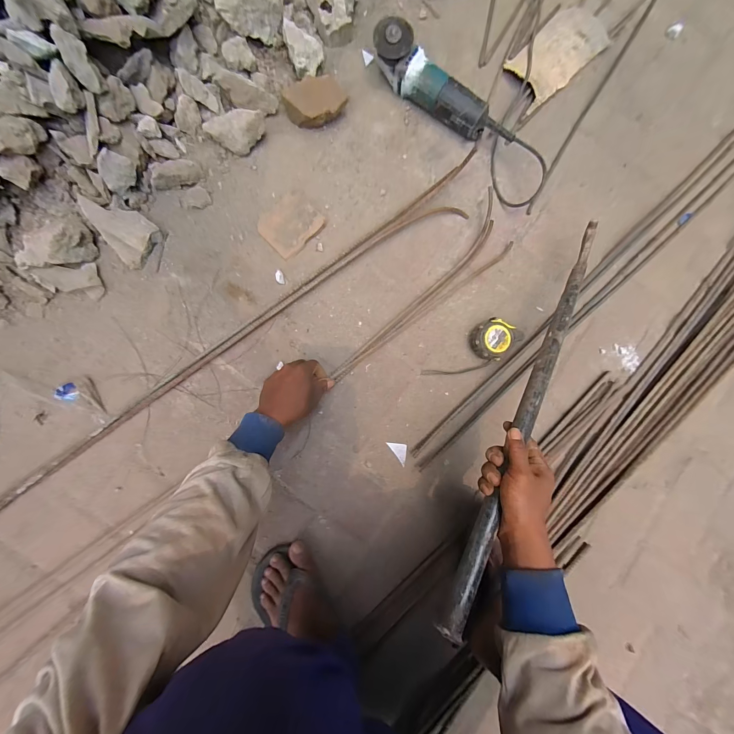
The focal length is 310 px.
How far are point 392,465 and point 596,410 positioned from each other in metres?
0.414

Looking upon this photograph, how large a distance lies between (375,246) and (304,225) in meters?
0.142

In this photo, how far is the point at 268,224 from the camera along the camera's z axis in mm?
581

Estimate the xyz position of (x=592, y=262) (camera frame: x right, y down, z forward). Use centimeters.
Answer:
(47.0, -21.8, 64.3)

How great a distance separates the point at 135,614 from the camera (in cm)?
24.3

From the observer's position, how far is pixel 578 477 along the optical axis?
22.68 inches

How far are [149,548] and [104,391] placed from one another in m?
0.370

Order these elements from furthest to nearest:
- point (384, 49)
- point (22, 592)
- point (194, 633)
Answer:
1. point (384, 49)
2. point (22, 592)
3. point (194, 633)

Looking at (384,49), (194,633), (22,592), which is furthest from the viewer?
(384,49)

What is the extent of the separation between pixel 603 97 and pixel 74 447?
4.130ft

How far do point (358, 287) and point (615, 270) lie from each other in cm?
53.3

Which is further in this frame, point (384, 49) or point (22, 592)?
point (384, 49)

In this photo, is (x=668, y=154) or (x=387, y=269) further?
(x=668, y=154)

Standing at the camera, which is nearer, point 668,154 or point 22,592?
point 22,592

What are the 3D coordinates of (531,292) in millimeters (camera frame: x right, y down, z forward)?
(335, -152, 627)

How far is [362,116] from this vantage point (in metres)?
0.629

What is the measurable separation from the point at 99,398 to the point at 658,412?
102.1cm

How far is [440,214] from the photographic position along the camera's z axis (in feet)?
2.038

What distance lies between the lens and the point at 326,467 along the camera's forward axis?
0.550m

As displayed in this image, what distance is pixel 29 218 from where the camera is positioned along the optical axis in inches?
20.62

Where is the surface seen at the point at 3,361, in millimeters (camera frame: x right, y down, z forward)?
(-580, -9, 492)

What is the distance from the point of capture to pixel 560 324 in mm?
482

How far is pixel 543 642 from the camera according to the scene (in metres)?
0.303
